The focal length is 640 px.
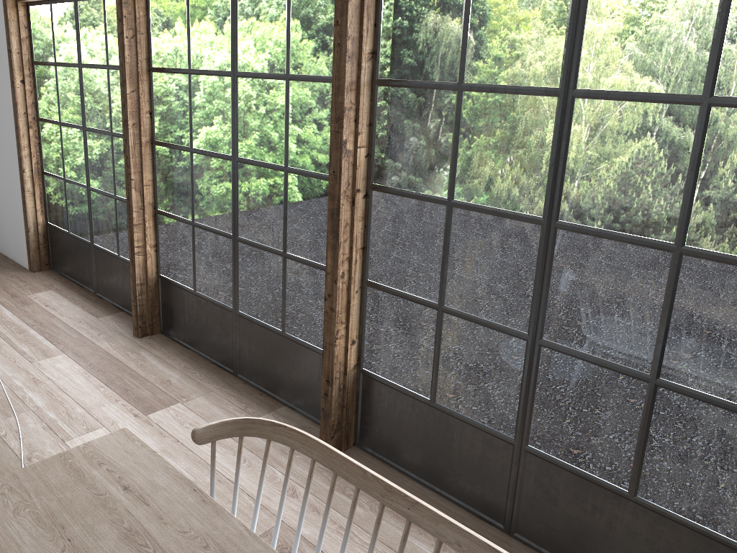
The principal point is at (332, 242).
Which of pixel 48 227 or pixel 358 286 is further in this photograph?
pixel 48 227

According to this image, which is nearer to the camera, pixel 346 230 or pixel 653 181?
pixel 653 181

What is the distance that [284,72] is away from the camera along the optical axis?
2.98m

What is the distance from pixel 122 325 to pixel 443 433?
2.56m

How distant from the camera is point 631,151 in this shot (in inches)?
76.5

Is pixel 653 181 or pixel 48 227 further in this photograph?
pixel 48 227

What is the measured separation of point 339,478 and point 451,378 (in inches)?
28.1

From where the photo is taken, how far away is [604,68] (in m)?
1.96

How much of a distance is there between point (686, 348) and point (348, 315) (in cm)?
135

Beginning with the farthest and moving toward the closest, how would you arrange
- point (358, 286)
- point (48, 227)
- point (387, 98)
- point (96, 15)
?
point (48, 227), point (96, 15), point (358, 286), point (387, 98)

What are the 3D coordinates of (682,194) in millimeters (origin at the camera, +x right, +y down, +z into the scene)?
(1028, -142, 1864)

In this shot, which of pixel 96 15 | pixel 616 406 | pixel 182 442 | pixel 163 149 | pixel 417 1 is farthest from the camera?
pixel 96 15

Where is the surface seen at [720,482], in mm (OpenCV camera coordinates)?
(1176, 724, 1922)

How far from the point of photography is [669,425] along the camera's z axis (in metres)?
2.00

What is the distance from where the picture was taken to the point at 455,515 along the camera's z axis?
2.61 m

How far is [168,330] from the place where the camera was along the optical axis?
4178mm

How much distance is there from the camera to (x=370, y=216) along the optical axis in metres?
2.74

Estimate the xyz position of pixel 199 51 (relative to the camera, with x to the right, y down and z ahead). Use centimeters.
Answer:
(-72, -103, 342)

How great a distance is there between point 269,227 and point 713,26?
210 centimetres

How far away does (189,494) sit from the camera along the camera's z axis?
1.55 m

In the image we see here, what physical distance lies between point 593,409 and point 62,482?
1672mm

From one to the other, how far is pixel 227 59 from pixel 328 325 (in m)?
1.47

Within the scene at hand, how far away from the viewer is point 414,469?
281cm
